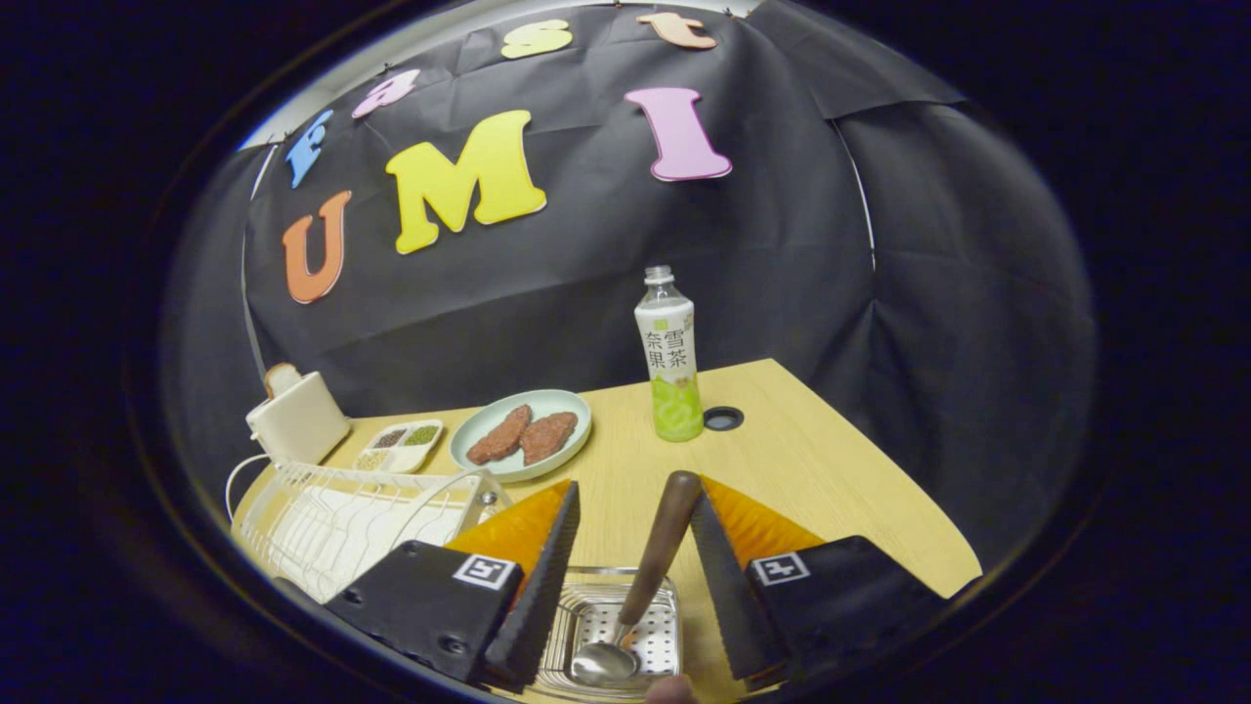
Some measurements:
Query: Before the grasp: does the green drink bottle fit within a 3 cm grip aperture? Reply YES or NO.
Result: NO
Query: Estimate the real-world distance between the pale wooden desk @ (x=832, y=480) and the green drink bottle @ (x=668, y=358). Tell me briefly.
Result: About 21 cm, straight-line.
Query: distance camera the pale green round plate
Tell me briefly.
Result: About 46 cm from the camera.
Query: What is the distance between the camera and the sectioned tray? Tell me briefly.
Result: About 38 cm from the camera.
